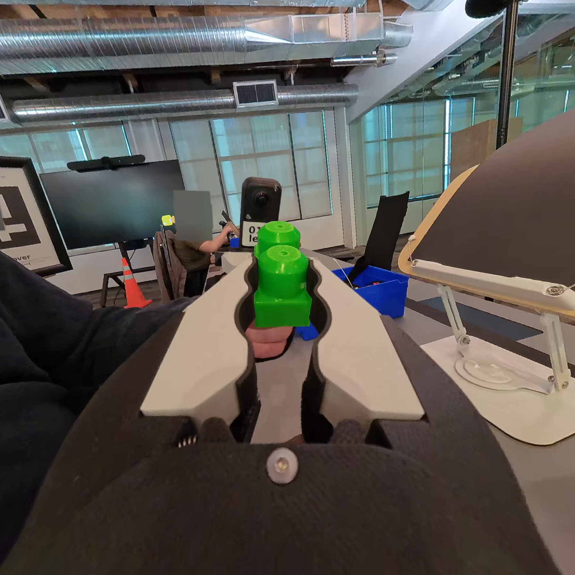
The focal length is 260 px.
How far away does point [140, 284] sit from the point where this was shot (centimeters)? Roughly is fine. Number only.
474
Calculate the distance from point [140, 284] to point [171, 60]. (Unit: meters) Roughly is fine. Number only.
3.43
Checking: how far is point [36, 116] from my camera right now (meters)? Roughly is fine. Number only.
3.58
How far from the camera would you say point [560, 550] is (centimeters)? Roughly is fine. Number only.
21
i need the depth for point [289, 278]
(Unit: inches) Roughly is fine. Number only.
5
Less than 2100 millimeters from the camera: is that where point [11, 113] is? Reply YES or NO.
NO.
